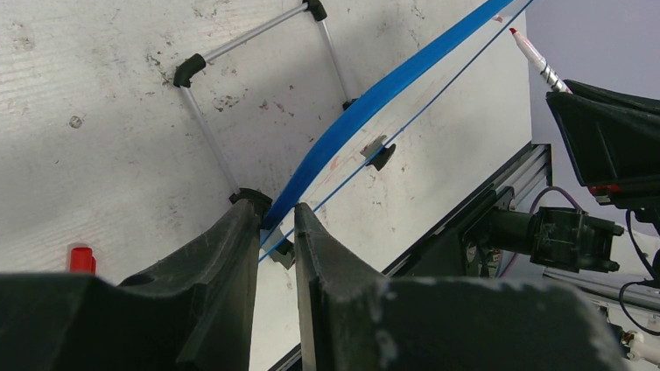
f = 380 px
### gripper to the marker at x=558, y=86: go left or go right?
right

